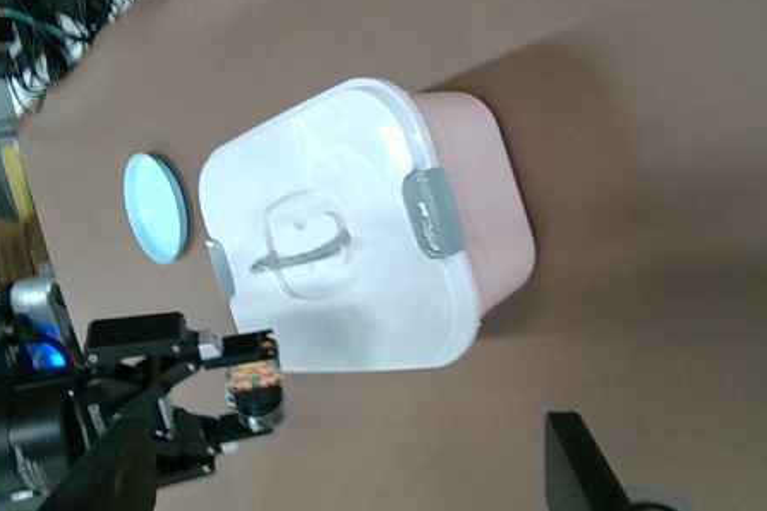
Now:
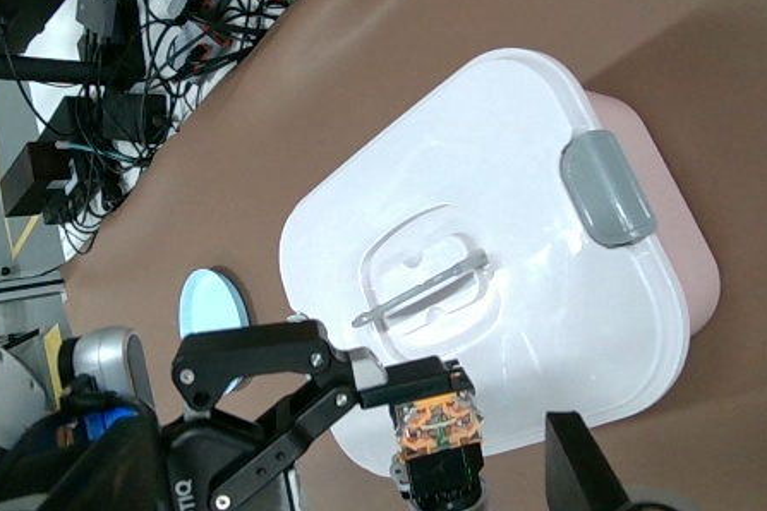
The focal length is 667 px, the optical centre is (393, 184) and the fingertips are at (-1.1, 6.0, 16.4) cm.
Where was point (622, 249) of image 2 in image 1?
[437, 260]
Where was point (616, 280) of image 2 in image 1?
[432, 280]
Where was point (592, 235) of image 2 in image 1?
[420, 245]
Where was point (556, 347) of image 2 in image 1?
[391, 312]
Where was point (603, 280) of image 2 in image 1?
[423, 277]
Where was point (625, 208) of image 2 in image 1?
[443, 233]
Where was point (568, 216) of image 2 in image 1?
[406, 225]
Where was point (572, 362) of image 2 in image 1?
[400, 326]
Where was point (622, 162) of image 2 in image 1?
[446, 195]
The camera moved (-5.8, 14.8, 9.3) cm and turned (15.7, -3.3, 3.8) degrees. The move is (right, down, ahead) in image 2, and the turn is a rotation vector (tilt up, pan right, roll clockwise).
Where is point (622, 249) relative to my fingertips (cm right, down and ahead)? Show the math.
In image 1: (437, 260)
Lens distortion: small
Corrected for the turn = (437, 260) rotated by (-15.7, 3.3, -3.8) degrees = (492, 452)
Disparity in y = 452 - 249 = 203 px
Pixels from centre = 452 - 184 = 268 px
Depth = (focal length × move down - pixels from centre × move ahead) / disparity = (667 × 14.8 - 268 × 9.3) / 203 = (9871.6 - 2492.4) / 203 = 7379.2 / 203 = 36.4 cm
Right of the camera = (x - centre x) × depth / focal length = (622 - 393) × 36.4 / 667 = 12.5 cm
Down from the camera = (y - centre y) × depth / focal length = (249 - 184) × 36.4 / 667 = 3.5 cm
Offset = (right, down, depth) - fingertips = (12.5, 3.5, 36.4) - (-1.1, 6.0, 16.4) = (13.6, -2.5, 20.0) cm
If I closed now, would that point be between the fingertips? no
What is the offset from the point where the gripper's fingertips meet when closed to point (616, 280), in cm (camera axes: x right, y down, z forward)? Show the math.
In image 1: (432, 280)
Lens distortion: small
Corrected for the turn = (432, 280) rotated by (-15.7, 3.3, -3.8) degrees = (489, 476)
Disparity in y = 476 - 280 = 196 px
Pixels from centre = 476 - 184 = 292 px
Depth = (focal length × move down - pixels from centre × move ahead) / disparity = (667 × 14.8 - 292 × 9.3) / 196 = (9871.6 - 2715.6) / 196 = 7156 / 196 = 36.5 cm
Right of the camera = (x - centre x) × depth / focal length = (616 - 393) × 36.5 / 667 = 12.2 cm
Down from the camera = (y - centre y) × depth / focal length = (280 - 184) × 36.5 / 667 = 5.3 cm
Offset = (right, down, depth) - fingertips = (12.2, 5.3, 36.5) - (-1.1, 6.0, 16.4) = (13.3, -0.7, 20.1) cm
If I closed now, would that point be between the fingertips? no
